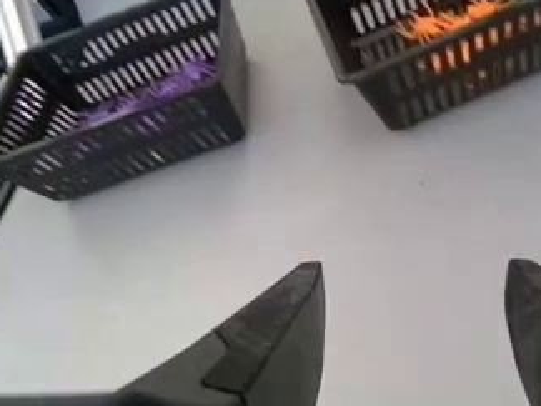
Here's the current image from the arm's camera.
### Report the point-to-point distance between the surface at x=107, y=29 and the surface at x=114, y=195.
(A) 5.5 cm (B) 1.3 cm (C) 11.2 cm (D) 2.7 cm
C

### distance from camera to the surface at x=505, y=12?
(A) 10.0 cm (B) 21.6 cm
B

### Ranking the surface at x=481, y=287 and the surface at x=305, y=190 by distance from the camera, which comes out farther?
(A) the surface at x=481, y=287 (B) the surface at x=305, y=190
B

